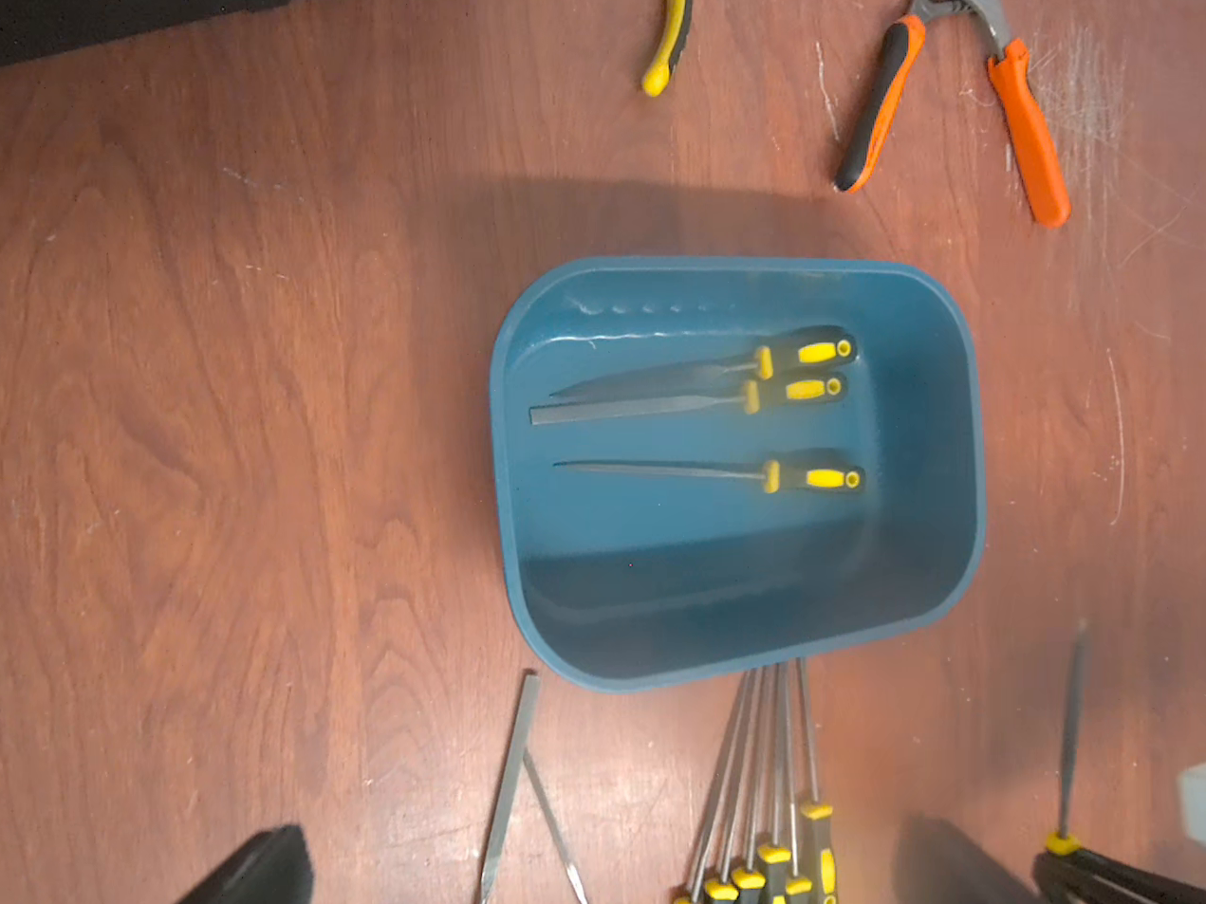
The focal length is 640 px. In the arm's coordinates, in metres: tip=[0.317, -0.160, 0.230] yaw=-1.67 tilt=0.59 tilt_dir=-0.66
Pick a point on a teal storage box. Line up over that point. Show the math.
Teal storage box: pixel (697, 618)
Going straight down, the gripper lands at: (449, 611)
Offset right in the image ≈ 0.121 m
Offset up in the image ≈ -0.008 m
Image right, in the arm's axes = (cos(yaw), sin(yaw)) = (cos(-1.67), sin(-1.67)) = (-0.099, -0.995)
Image up, in the arm's axes = (-sin(yaw), cos(yaw)) = (0.995, -0.099)
Move = offset right * image right + offset up * image up = 0.121 * (-0.099, -0.995) + (-0.008) * (0.995, -0.099) = (-0.020, -0.120) m
Target = tip + move = (0.317, -0.160) + (-0.020, -0.120) = (0.297, -0.280) m
Length of the move = sqrt((-0.020)^2 + (-0.120)^2) = 0.122 m
Lined up already (within 0.02 m)? 0.122 >= 0.02, so no
